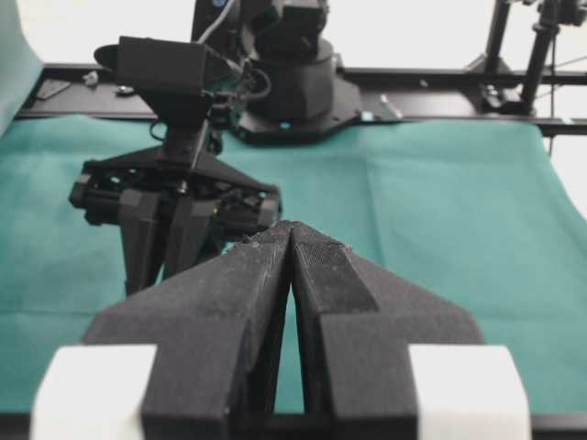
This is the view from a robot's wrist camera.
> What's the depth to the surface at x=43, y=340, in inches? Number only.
17.0
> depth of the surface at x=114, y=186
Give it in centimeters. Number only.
36.1
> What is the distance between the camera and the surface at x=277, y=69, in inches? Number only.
25.6
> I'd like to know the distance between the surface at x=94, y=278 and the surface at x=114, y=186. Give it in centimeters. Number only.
14.8
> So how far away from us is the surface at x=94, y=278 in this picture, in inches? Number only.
19.0
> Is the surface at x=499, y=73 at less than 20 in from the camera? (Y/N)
N.
